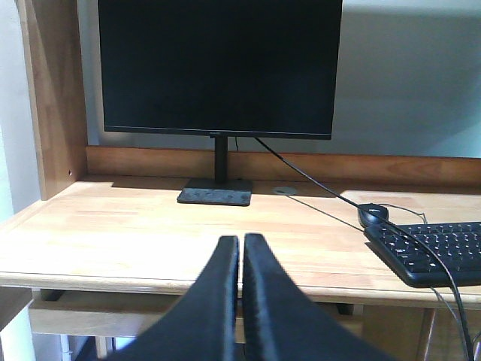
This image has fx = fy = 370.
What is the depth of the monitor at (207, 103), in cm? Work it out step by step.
True span ≈ 54.9 cm
Edges: (103, 103), (334, 103)
Apparent span = 334 − 103 = 231 px
Distance from the camera = focal length × true span ÷ apparent span = 370 × 54.9 ÷ 231 = 87.9 cm
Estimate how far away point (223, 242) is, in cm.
10.7
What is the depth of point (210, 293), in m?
0.08
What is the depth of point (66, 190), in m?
0.92
